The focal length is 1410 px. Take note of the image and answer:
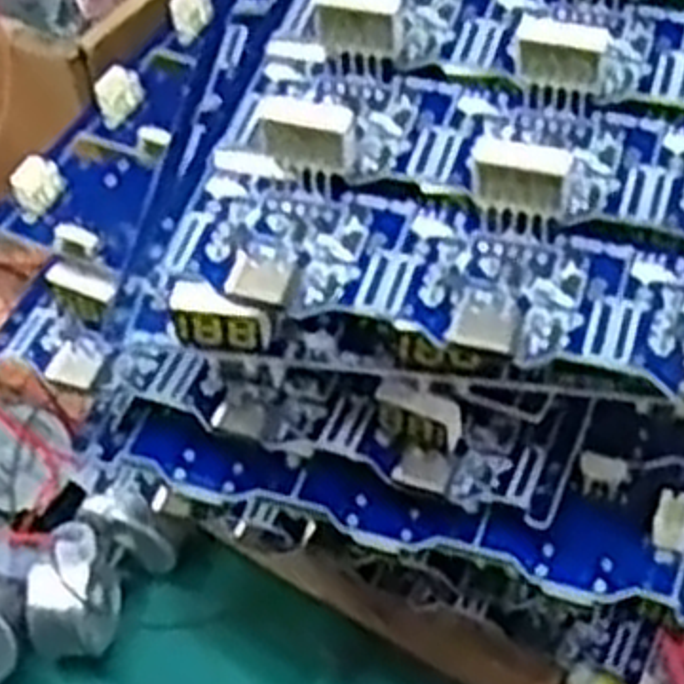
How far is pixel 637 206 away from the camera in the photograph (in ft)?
0.632

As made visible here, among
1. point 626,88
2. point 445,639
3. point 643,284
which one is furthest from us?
point 445,639

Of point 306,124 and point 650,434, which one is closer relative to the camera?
point 306,124

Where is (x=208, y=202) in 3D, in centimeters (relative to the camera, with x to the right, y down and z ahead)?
(-1.9, -2.0, 19.8)

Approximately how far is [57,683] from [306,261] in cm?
15.2

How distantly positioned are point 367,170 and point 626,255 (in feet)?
0.126

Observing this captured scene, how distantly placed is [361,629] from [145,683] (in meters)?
0.047

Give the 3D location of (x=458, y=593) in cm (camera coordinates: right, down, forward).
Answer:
(2.2, 4.8, 27.2)

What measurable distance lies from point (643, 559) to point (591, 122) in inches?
2.55

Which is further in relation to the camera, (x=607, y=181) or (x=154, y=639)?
(x=154, y=639)

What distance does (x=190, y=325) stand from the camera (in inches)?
7.50

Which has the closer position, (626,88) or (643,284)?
(643,284)

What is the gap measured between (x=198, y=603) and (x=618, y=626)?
3.72 inches

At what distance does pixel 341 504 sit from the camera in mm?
223

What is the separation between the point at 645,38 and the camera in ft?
0.695

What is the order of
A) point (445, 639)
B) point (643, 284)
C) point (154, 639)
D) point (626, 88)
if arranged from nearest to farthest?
point (643, 284) → point (626, 88) → point (445, 639) → point (154, 639)

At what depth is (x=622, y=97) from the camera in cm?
20.5

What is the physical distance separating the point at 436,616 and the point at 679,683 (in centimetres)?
4.7

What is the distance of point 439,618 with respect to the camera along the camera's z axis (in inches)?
10.87

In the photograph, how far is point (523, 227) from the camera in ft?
0.620

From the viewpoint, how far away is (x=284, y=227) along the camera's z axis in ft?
0.637

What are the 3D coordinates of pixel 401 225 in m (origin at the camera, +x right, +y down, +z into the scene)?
(0.008, -0.016, 0.193)

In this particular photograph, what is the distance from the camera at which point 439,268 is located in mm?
187
